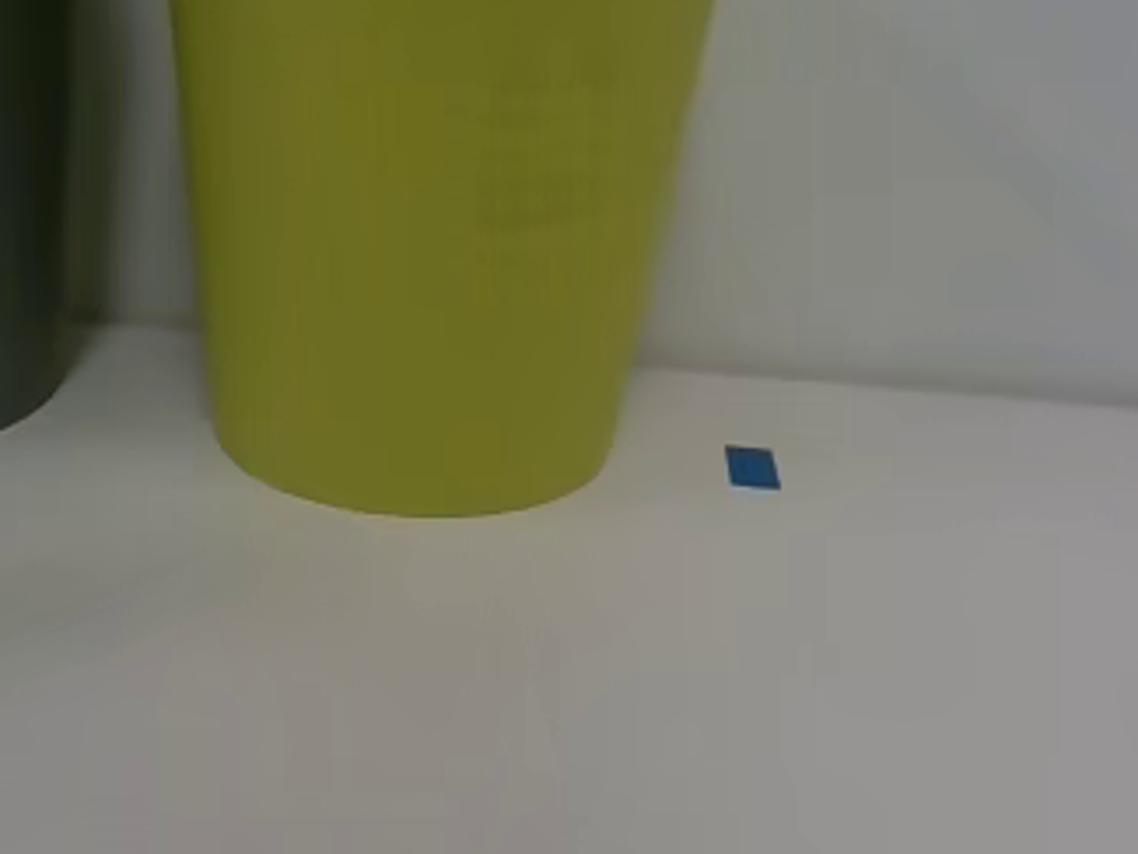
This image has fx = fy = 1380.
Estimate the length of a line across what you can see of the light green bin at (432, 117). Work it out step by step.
Physical span ~ 16.2 cm
Edge pixels: (187, 139), (670, 158)
Span in the image = sqrt((670 - 187)**2 + (158 - 139)**2) = 483 px
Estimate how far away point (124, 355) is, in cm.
61.7
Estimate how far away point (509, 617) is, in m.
0.431
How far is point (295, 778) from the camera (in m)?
0.354
